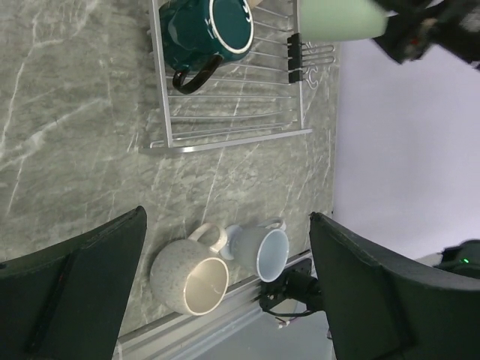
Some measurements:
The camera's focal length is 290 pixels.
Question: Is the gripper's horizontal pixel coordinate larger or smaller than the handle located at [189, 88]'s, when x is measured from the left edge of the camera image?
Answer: larger

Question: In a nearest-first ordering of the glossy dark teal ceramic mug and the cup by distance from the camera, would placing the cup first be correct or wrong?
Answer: wrong

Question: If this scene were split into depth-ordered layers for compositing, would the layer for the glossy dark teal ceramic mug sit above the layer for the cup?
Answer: yes

